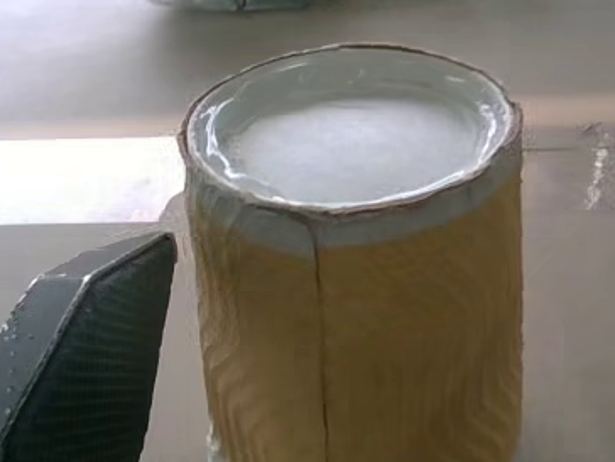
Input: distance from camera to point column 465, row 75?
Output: 11.1 centimetres
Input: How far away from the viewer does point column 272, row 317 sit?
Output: 9.5 centimetres
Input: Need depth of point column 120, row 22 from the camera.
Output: 39.8 centimetres
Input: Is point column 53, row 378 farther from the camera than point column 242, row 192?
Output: no
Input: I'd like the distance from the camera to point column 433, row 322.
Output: 9.2 centimetres
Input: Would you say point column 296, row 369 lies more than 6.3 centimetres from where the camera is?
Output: yes
